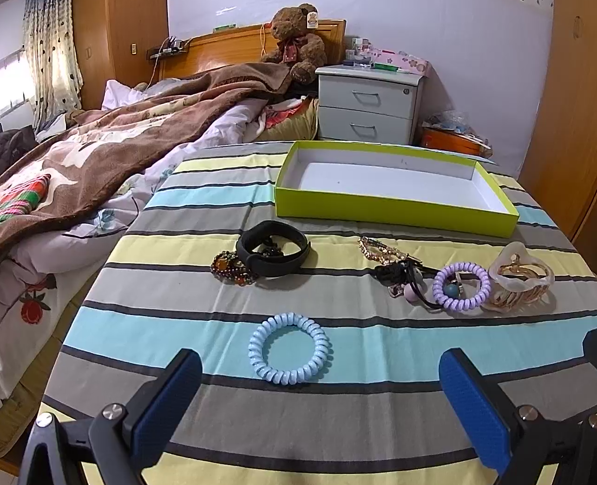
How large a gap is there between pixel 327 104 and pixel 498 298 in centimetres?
107.4

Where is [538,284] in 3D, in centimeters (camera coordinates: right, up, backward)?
(20.2, -3.0, -17.7)

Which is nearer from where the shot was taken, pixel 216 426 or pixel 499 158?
pixel 216 426

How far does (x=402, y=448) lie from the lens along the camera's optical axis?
12.5 cm

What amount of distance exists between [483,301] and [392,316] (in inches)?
2.97

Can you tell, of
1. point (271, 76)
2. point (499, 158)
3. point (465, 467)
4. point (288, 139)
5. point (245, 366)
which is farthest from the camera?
point (499, 158)

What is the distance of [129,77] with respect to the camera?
5.181ft

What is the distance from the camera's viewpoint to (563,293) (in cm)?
20.2

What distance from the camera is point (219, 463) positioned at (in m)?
0.122

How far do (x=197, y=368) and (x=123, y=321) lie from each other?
14.6cm

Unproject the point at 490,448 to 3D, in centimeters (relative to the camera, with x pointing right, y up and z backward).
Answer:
(5.5, -5.9, -5.2)

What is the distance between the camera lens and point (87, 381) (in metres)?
0.157

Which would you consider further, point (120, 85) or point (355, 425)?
point (120, 85)

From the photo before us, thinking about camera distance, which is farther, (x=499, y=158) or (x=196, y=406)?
(x=499, y=158)

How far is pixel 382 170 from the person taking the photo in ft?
1.270

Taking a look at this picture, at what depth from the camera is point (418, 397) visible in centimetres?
15.0

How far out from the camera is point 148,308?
0.700 ft

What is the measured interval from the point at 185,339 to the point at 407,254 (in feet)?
0.668

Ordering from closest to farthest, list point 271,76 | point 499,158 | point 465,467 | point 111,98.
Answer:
point 465,467
point 271,76
point 499,158
point 111,98

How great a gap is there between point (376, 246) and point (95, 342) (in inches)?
10.58

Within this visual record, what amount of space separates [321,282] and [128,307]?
0.171 meters

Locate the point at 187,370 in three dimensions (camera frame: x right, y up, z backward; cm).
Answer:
(-4.4, -4.8, -9.6)

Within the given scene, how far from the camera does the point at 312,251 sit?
261 mm
